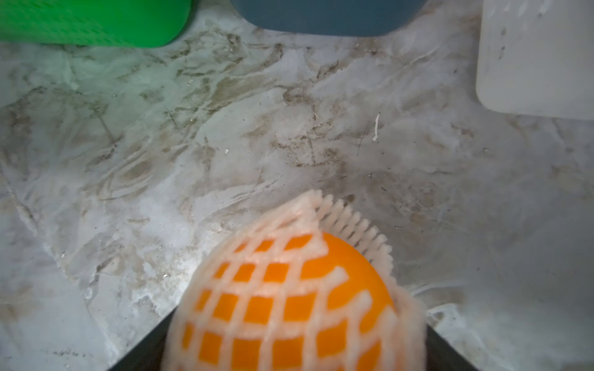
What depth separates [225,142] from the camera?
0.16m

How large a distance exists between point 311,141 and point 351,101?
0.04m

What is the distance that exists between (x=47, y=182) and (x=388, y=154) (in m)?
0.27

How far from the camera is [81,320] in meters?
0.16

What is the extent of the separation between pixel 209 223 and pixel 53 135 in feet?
0.49

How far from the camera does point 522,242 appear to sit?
0.14 meters

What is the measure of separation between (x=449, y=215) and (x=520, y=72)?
0.08 metres

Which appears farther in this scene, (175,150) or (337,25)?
(175,150)

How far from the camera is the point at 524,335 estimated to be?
0.14 m

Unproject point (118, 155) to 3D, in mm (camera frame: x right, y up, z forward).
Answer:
(-139, 21, 166)

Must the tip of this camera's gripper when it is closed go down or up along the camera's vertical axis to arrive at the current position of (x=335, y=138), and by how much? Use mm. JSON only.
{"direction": "up", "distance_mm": 81}

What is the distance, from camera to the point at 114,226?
164mm

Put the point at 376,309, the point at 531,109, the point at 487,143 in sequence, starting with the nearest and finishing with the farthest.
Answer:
the point at 376,309 < the point at 531,109 < the point at 487,143

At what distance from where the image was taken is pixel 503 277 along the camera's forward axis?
5.44 inches

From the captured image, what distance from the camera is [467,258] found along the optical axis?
5.53 inches

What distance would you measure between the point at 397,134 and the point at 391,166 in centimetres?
2.2

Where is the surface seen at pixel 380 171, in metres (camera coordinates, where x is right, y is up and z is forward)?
(0.062, 0.009, 0.147)

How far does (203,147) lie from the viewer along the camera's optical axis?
16.0 centimetres

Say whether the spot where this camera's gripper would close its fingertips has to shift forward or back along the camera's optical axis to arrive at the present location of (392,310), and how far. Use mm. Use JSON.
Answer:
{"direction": "back", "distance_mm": 25}

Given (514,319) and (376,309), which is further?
(514,319)

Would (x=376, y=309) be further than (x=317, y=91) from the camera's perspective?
No

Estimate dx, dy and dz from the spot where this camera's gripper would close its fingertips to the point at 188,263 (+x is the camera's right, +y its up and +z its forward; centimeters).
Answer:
(-7.9, -0.6, 6.3)

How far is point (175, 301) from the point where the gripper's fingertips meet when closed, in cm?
11.4

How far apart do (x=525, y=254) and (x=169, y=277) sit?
0.821ft

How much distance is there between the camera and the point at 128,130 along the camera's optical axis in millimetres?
165

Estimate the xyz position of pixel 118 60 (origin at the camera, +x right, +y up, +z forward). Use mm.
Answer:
(-141, 94, 168)

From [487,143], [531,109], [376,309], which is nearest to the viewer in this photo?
[376,309]
